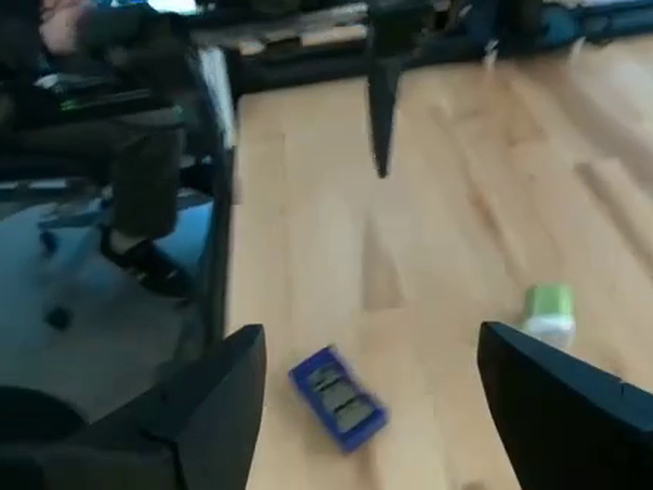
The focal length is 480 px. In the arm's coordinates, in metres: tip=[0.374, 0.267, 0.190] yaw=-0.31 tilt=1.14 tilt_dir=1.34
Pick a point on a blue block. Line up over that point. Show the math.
Blue block: pixel (337, 398)
Going straight down, the gripper lands: below the image
Gap right in the image ≈ -0.041 m
Gap up in the image ≈ 0.083 m
Image right, in the arm's axes = (cos(yaw), sin(yaw)) = (cos(-0.31), sin(-0.31)) = (0.952, -0.305)
Image up, in the arm's axes = (-sin(yaw), cos(yaw)) = (0.305, 0.952)
Move = gap right × image right + gap up × image up = -0.041 × (0.952, -0.305) + 0.083 × (0.305, 0.952) = (-0.014, 0.092) m
Target = tip + move = (0.374, 0.267) + (-0.014, 0.092) = (0.360, 0.359) m
Length of the move = √((-0.014)² + 0.092²) = 0.093 m
Lined up already (within 0.02 m)? 0.093 ≥ 0.02, so no
